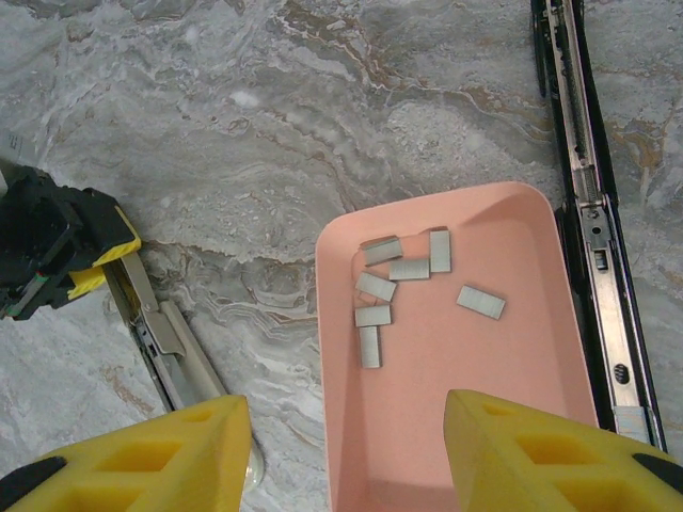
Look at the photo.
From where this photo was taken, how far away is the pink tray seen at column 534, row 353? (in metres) About 0.232 metres.
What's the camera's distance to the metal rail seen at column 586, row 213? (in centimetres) About 21.6 centimetres.
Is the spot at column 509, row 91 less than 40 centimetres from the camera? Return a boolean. True
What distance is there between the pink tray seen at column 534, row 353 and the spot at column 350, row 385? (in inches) About 4.2 inches.
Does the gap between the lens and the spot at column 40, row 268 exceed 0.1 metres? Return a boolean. True
